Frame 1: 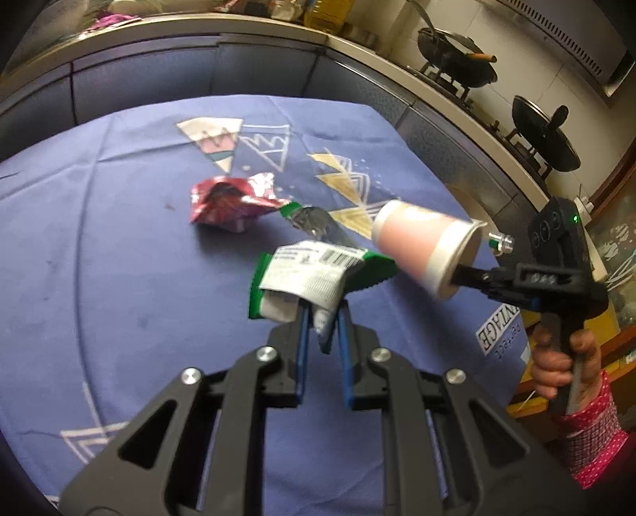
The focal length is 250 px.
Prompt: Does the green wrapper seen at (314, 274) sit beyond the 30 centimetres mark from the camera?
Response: No.

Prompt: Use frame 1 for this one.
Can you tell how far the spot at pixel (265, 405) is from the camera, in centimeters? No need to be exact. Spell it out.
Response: Six centimetres.

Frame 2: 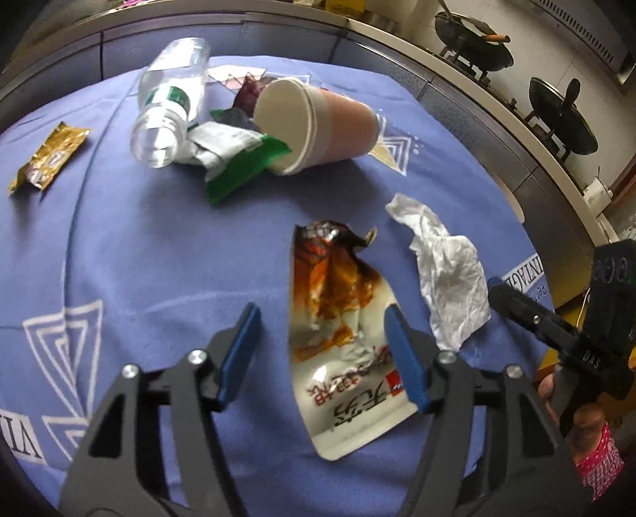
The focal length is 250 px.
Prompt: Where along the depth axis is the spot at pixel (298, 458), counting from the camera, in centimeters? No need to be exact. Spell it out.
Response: Nine centimetres.

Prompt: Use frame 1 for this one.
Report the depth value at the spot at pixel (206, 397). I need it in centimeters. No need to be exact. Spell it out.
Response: Six centimetres.

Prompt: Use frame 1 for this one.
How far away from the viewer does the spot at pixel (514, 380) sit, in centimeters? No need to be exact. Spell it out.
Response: Twenty-four centimetres.

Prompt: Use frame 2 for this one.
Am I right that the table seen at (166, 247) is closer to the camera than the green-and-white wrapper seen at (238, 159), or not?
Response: Yes.

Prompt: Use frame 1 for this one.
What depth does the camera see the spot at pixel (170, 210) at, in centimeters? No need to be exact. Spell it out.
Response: Nineteen centimetres.

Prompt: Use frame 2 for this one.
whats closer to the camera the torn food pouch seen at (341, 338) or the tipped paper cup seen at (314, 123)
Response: The torn food pouch.

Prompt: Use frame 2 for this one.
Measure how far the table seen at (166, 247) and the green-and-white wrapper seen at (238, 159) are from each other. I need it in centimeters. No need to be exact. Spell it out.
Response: Seven centimetres.

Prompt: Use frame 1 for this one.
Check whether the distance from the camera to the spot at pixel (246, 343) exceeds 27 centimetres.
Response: No.

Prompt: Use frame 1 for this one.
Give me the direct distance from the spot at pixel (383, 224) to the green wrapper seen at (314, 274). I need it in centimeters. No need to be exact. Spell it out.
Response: Eleven centimetres.

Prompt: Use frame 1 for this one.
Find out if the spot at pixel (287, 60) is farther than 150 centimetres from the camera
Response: No.

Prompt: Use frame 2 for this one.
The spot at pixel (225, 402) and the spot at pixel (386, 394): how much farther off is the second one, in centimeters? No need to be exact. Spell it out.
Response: Five centimetres.

